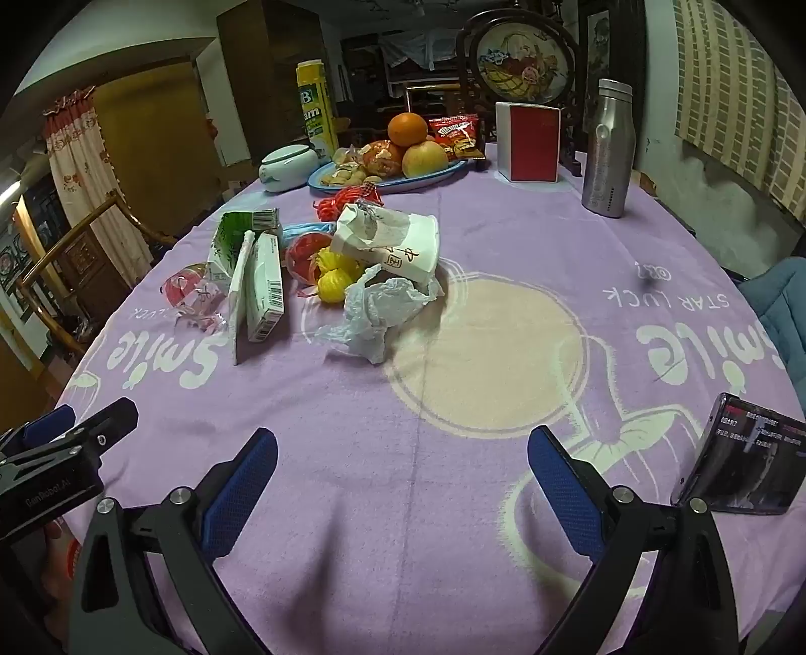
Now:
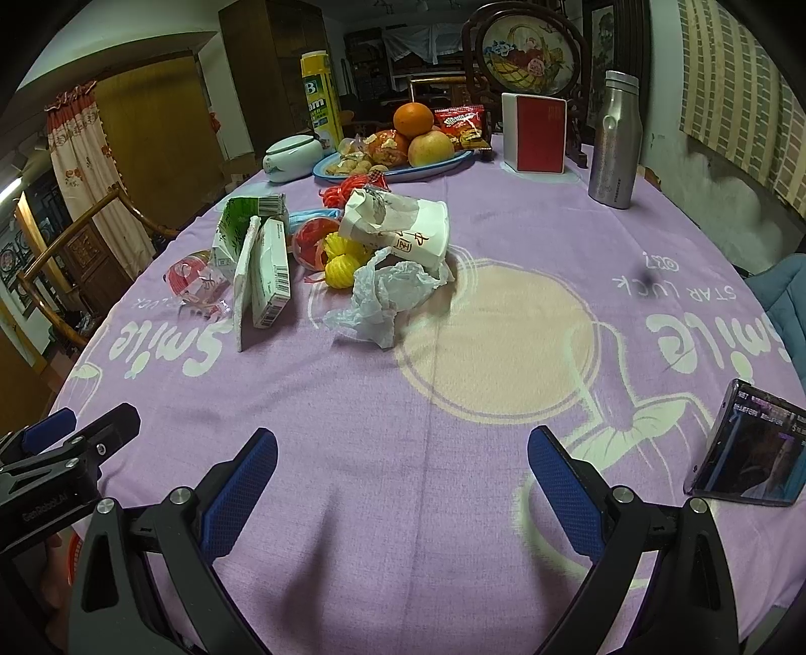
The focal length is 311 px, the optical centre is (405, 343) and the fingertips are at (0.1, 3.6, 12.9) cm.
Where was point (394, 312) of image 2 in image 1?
[384, 328]
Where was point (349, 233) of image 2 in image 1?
[341, 249]
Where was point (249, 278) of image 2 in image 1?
[244, 293]
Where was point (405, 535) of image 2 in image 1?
[393, 545]
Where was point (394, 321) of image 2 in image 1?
[384, 337]
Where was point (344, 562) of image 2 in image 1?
[334, 570]
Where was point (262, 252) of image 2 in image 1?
[256, 266]
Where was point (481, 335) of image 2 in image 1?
[469, 349]
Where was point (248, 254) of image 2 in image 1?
[242, 270]
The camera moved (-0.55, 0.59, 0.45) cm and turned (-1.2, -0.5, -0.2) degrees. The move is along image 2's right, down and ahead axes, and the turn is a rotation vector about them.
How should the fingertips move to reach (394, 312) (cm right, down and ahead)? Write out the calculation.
Match in image 1: (384, 328)
Lens distortion: small
With the camera's turn undone = (384, 328) rotated by (1.2, 0.5, 0.2) degrees = (387, 321)
Disparity in y = 321 - 312 = 9 px, too small to triangulate
Depth by eye ≈ 20.0 cm
Right of the camera = (x - centre x) · depth / focal length = (394 - 405) · 20.0 / 311 = -0.7 cm
Down from the camera = (y - centre y) · depth / focal length = (312 - 343) · 20.0 / 311 = -2.0 cm
Offset = (right, down, depth) - fingertips = (-0.7, -2.0, 20.0) - (0.1, 3.6, 12.9) = (-0.8, -5.6, 7.1) cm
Between the fingers? no
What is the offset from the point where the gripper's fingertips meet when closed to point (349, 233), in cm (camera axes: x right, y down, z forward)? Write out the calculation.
Match in image 1: (341, 249)
Lens distortion: small
With the camera's turn undone = (341, 249) rotated by (1.2, 0.5, 0.2) degrees = (344, 242)
Disparity in y = 242 - 233 = 9 px, too small to triangulate
Depth by eye ≈ 22.7 cm
Right of the camera ≈ -4.3 cm
Down from the camera ≈ -8.5 cm
Offset = (right, down, depth) - fingertips = (-4.3, -8.5, 22.7) - (0.1, 3.6, 12.9) = (-4.4, -12.1, 9.8) cm
Between the fingers? no
